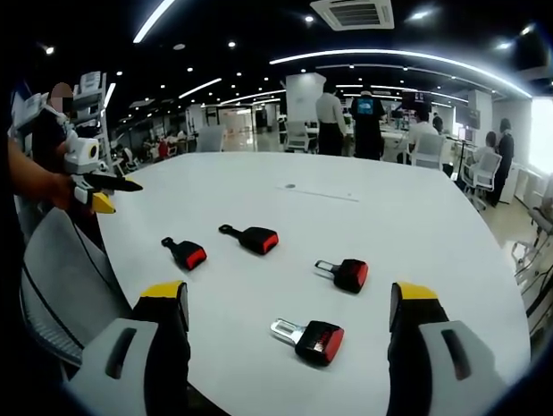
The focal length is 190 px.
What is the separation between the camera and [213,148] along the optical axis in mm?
1675

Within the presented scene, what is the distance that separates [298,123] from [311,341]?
336.8cm

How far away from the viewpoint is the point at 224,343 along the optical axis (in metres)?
0.20

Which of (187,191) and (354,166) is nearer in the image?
(187,191)

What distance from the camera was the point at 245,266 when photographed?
1.126 feet

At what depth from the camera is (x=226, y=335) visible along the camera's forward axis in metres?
0.21

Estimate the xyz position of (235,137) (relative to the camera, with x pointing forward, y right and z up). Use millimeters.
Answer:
(5725, -1337, 2275)

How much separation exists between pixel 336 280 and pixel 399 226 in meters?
0.27

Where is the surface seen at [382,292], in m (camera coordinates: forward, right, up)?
(0.247, 0.170, -0.138)

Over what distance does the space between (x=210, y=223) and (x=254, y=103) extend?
6521 millimetres

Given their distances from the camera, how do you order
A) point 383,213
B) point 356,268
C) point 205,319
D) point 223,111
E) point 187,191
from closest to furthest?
point 205,319 → point 356,268 → point 383,213 → point 187,191 → point 223,111

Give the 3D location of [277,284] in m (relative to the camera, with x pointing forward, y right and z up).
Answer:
(0.298, 0.001, -0.127)

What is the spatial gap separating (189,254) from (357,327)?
310mm

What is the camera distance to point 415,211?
1.535 feet

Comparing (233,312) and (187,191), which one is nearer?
(233,312)

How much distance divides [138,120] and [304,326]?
23.986 feet

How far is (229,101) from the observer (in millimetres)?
5957

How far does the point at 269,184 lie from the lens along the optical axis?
776 millimetres

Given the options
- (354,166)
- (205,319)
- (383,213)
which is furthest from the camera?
(354,166)

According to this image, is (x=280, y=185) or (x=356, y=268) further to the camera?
(x=280, y=185)

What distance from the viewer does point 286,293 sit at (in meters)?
0.28

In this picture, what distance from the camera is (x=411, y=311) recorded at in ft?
0.21

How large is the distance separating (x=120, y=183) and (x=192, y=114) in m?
7.03
